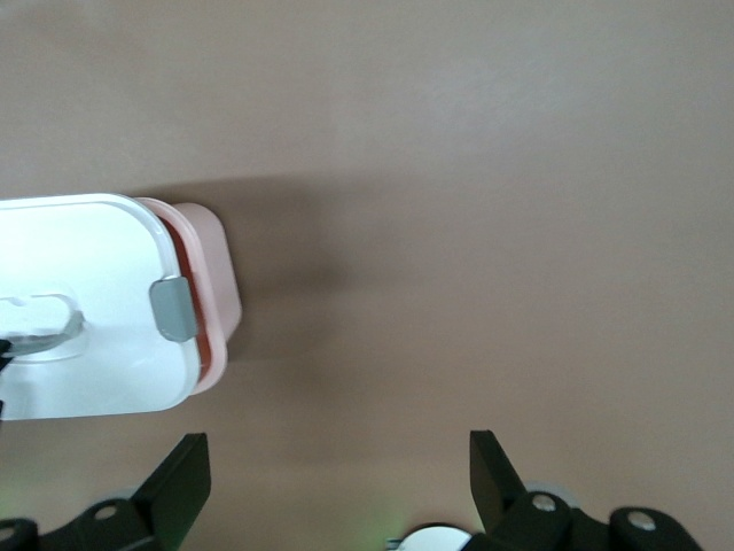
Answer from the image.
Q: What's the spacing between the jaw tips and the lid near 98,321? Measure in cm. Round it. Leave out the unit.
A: 38
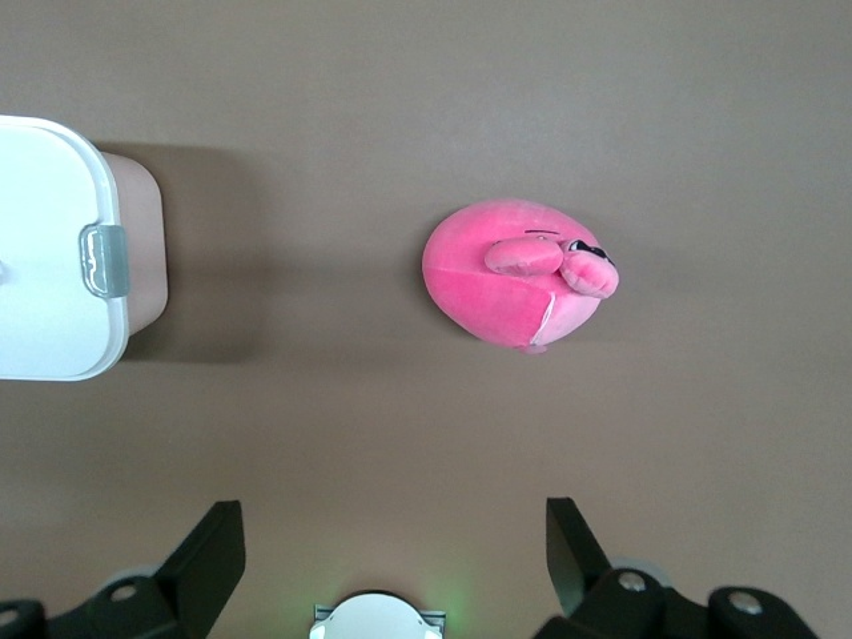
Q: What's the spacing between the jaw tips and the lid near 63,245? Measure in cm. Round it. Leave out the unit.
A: 44
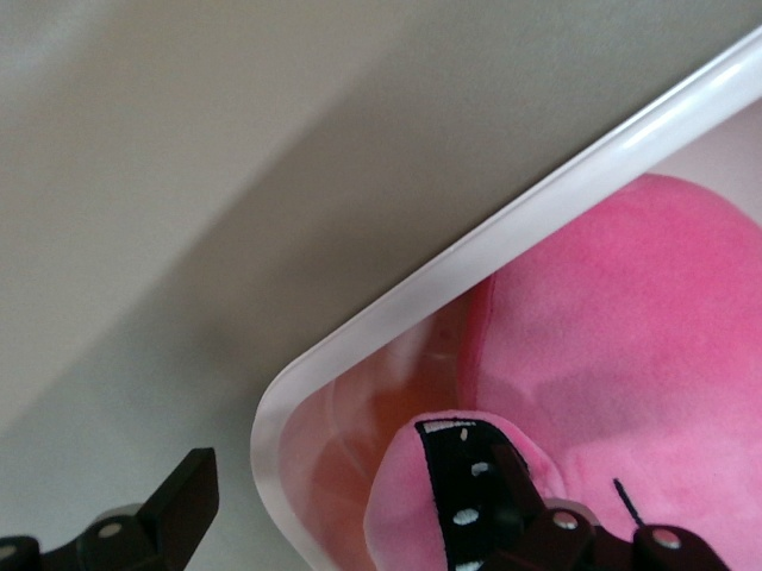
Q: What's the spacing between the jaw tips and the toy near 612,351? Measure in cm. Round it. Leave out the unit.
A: 11
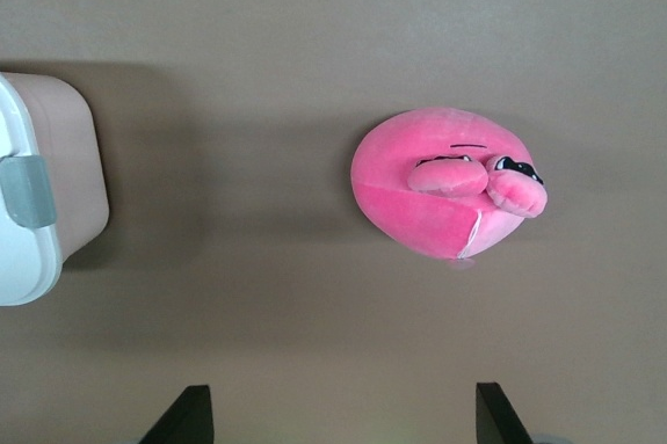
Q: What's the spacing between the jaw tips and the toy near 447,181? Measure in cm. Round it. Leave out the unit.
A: 20
